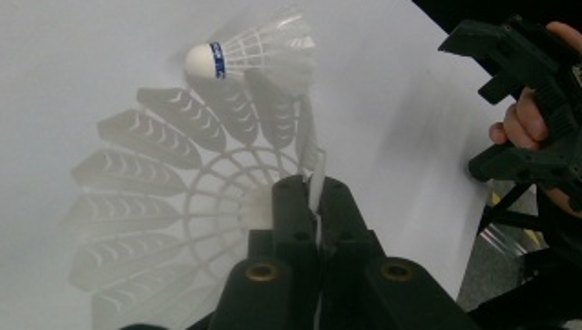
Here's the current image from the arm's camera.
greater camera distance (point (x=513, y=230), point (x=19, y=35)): point (x=513, y=230)
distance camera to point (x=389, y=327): 6.1 cm
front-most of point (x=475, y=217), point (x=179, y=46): point (x=179, y=46)
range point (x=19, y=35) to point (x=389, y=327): 25.7 cm
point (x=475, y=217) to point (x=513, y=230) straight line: 131.4 cm
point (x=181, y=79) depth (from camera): 26.5 cm
